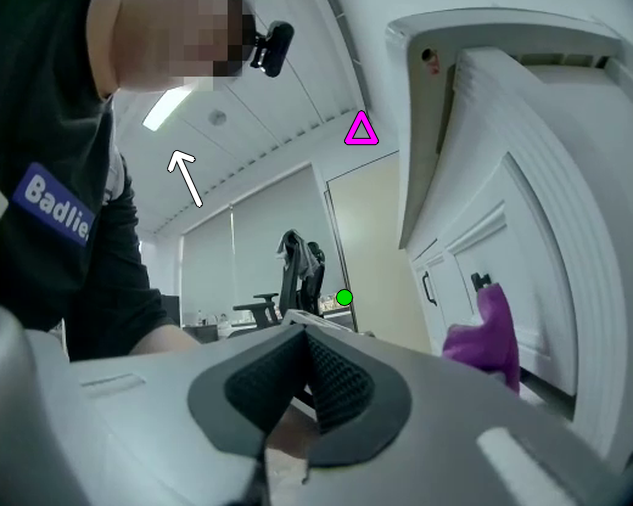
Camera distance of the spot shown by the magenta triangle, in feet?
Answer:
7
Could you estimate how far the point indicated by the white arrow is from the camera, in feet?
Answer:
7
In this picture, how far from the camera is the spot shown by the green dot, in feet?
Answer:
7
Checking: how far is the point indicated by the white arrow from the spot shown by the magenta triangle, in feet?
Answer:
9
